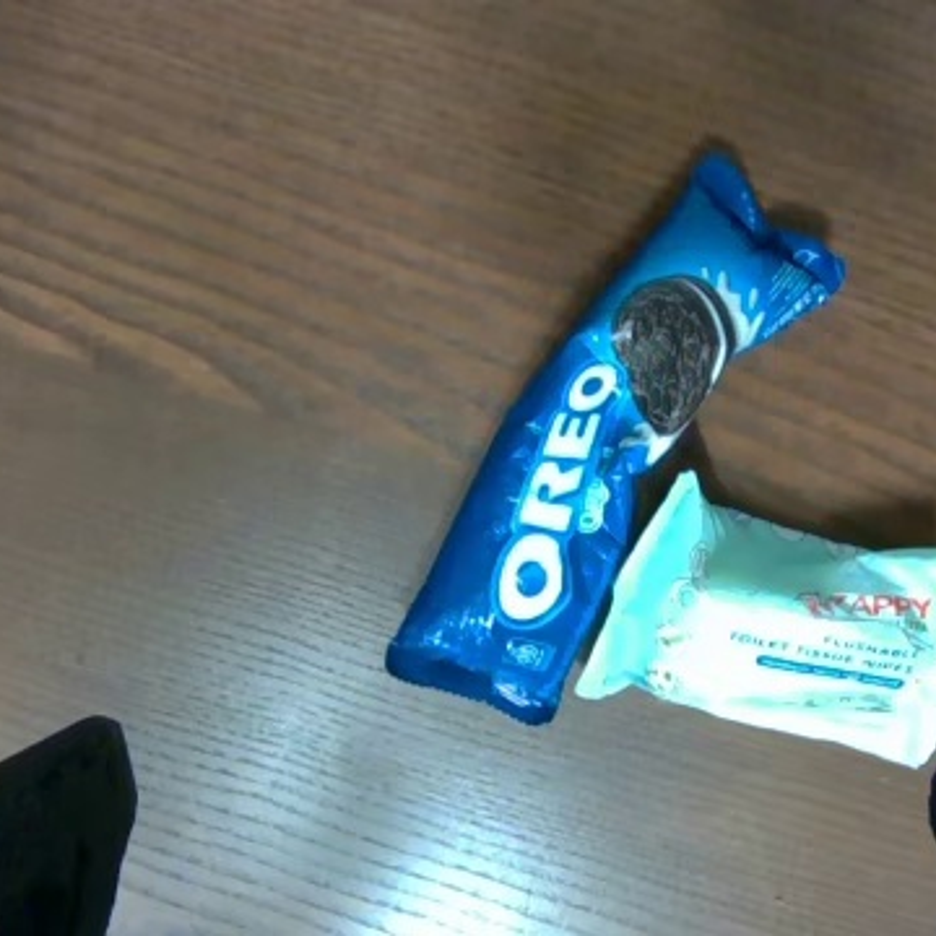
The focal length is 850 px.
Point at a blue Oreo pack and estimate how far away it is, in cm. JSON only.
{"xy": [726, 274], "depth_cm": 26.2}
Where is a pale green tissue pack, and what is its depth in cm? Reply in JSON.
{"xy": [778, 627], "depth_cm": 26.1}
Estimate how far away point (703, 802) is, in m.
0.303
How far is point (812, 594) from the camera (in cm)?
26.2
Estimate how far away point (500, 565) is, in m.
0.270
